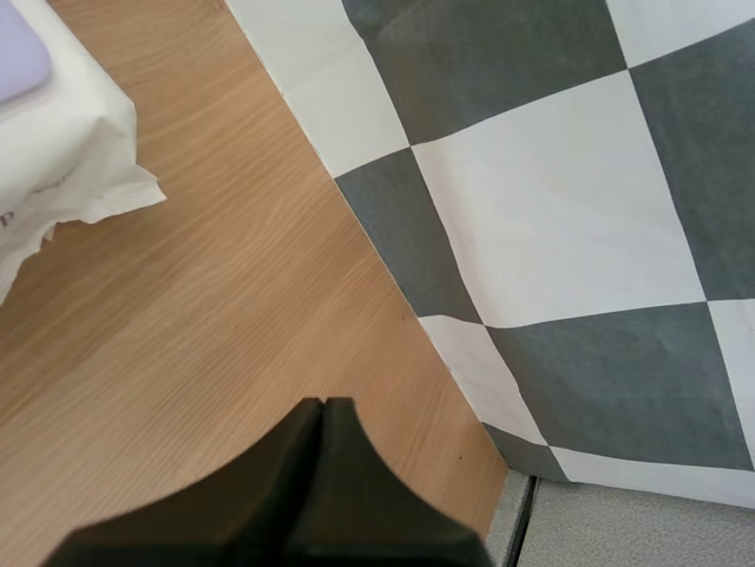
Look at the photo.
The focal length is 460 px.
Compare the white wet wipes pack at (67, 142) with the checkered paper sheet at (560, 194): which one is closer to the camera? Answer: The white wet wipes pack
